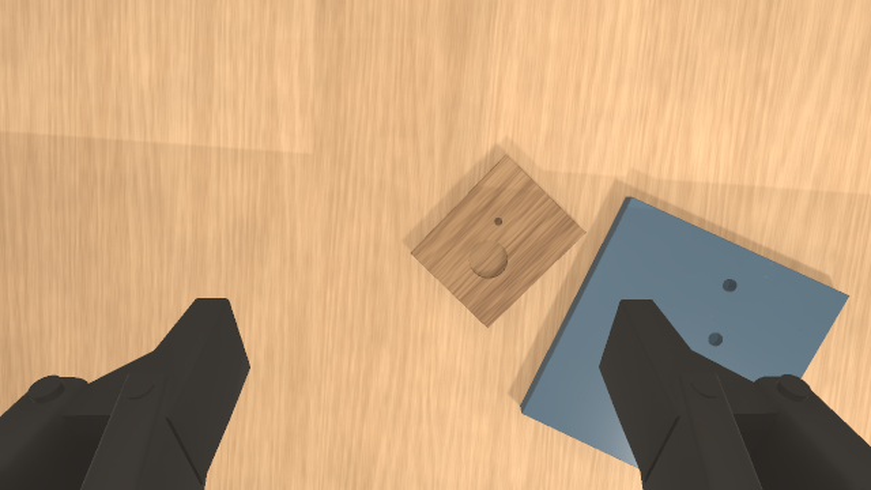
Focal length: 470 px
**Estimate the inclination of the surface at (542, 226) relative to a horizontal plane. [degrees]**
Around 0°

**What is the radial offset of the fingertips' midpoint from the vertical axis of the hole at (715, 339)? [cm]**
Around 19.6 cm

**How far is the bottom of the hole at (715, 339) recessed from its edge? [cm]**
Around 0.7 cm

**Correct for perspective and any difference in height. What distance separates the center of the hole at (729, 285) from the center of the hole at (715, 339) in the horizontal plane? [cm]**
Around 4.0 cm

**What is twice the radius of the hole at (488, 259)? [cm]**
Around 2.8 cm

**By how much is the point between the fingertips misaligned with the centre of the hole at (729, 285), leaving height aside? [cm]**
Around 19.3 cm

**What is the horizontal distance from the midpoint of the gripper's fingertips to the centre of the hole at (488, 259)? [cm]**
Around 2.7 cm

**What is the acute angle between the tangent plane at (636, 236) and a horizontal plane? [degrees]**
Around 0°

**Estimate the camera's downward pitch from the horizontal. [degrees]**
Around 83°

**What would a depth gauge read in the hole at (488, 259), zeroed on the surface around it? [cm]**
Around 0.5 cm

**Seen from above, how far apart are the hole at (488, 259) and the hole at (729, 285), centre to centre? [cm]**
Around 16.9 cm

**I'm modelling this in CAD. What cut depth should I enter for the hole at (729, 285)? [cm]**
Around 1.0 cm

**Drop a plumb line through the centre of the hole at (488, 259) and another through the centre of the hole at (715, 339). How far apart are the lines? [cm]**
Around 17.0 cm

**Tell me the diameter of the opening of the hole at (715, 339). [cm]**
Around 1.0 cm

